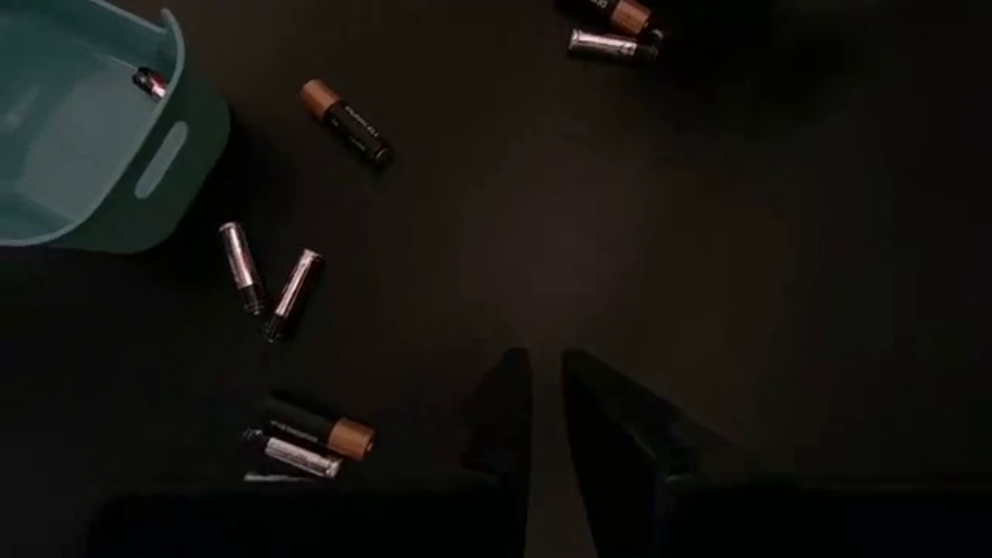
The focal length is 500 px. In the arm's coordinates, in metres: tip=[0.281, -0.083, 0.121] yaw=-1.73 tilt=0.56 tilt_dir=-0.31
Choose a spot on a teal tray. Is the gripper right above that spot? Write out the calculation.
Teal tray: pixel (174, 189)
Where the gripper would land: (497, 379)
Gap right in the image ≈ -0.140 m
Gap up in the image ≈ 0.080 m
Image right, in the arm's axes = (cos(yaw), sin(yaw)) = (cos(-1.73), sin(-1.73)) = (-0.159, -0.987)
Image up, in the arm's axes = (-sin(yaw), cos(yaw)) = (0.987, -0.159)
Move = gap right × image right + gap up × image up = -0.140 × (-0.159, -0.987) + 0.080 × (0.987, -0.159) = (0.101, 0.125) m
Target = tip + move = (0.281, -0.083) + (0.101, 0.125) = (0.382, 0.042) m
Distance to move = √(0.101² + 0.125²) = 0.161 m
Lined up (within 0.02 m)? 0.161 ≥ 0.02, so no
